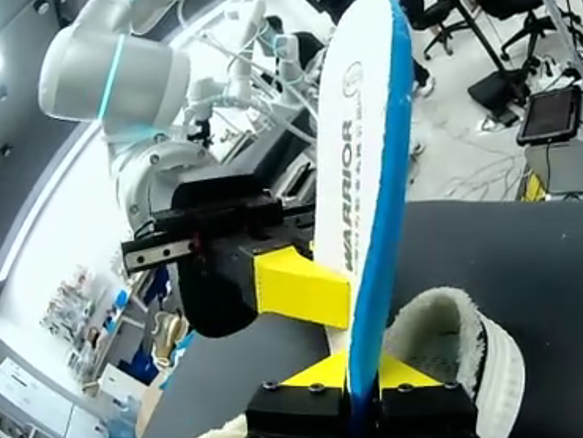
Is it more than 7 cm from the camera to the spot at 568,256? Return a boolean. true
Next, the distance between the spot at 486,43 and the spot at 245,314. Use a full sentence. The straight-line distance between the spot at 486,43 and the spot at 245,314 is 176.6 cm.
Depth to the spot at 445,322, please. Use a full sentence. The camera is separated from the spot at 445,322 by 15.5 cm.
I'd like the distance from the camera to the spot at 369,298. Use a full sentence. Seen from the camera, the spot at 369,298 lies at a depth of 8.5 cm.
